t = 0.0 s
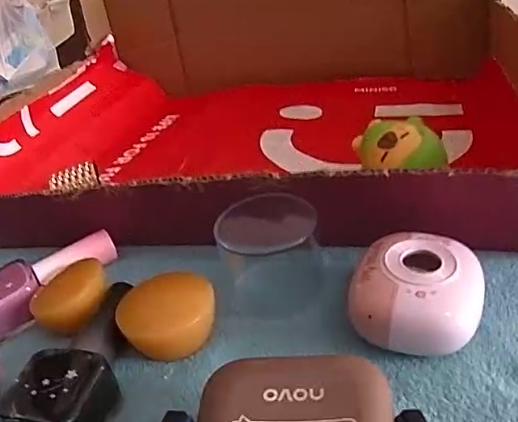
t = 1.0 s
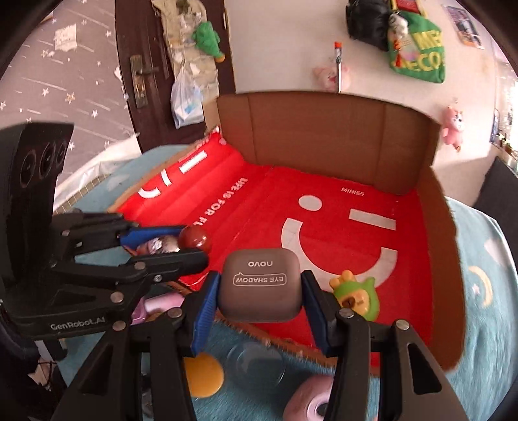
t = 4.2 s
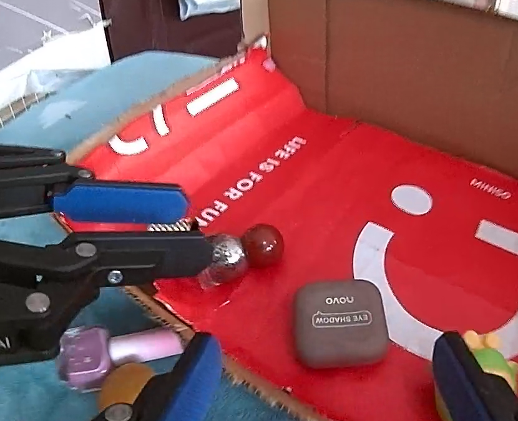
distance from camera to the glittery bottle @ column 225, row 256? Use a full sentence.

The camera's distance to the glittery bottle @ column 225, row 256 comes out to 8.5 in.

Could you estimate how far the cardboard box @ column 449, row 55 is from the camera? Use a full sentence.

The distance between the lens and the cardboard box @ column 449, row 55 is 10.1 in.

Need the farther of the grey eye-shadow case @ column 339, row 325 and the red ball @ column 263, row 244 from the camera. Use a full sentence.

Of the grey eye-shadow case @ column 339, row 325 and the red ball @ column 263, row 244, the more remote from the camera is the red ball.

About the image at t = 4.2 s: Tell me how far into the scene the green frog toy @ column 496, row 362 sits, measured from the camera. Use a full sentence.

Seen from the camera, the green frog toy @ column 496, row 362 lies at a depth of 5.3 in.

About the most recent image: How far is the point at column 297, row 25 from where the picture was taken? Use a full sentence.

In camera coordinates, the point at column 297, row 25 has a depth of 13.2 in.

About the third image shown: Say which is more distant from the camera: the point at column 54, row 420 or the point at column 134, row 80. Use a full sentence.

Of the pair the point at column 54, row 420 and the point at column 134, row 80, the one farther out is the point at column 134, row 80.

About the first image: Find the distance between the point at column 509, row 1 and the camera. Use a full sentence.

The point at column 509, row 1 lies at roughly 43.0 in from the camera.

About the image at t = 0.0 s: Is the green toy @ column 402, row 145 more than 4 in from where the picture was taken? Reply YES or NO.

YES

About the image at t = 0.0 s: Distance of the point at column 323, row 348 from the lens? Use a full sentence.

The photo places the point at column 323, row 348 at a depth of 6.4 in.

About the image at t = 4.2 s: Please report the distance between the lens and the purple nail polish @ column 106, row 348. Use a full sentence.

The depth of the purple nail polish @ column 106, row 348 is 7.5 in.

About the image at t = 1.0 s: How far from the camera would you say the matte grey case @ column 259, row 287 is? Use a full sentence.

From the look of it, the matte grey case @ column 259, row 287 is 4.1 in from the camera.

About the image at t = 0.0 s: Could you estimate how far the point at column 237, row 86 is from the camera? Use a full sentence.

From the lens, the point at column 237, row 86 is about 17.9 in away.

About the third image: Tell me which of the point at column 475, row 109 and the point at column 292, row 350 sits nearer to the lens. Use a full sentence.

Comparing the point at column 475, row 109 with the point at column 292, row 350, the nearer to the camera is the point at column 292, row 350.

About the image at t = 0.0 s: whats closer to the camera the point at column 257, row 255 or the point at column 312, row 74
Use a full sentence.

Out of the point at column 257, row 255 and the point at column 312, row 74, closest to the camera is the point at column 257, row 255.

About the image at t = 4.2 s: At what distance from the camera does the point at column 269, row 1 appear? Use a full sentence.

The point at column 269, row 1 sits 13.4 in from the camera.

